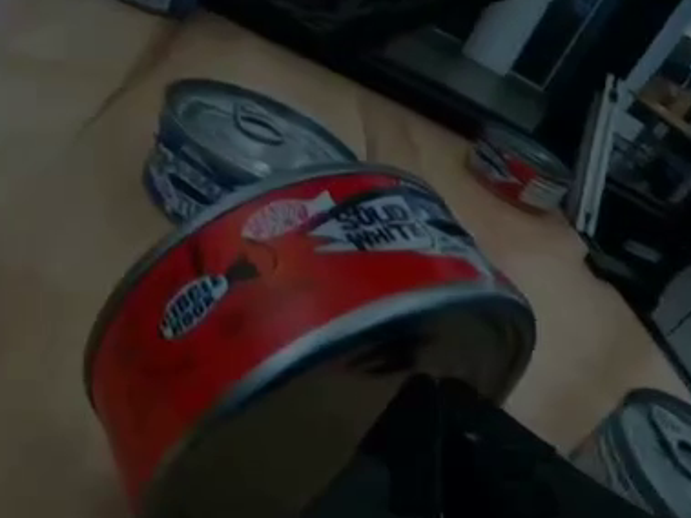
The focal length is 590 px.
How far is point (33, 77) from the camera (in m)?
0.248
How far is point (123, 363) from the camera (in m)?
0.098
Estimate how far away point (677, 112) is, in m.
4.570
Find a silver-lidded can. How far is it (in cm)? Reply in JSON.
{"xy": [660, 453], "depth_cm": 19.4}
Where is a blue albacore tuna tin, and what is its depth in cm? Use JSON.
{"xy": [234, 137], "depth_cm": 22.1}
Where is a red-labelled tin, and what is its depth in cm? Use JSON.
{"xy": [323, 290], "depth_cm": 9.3}
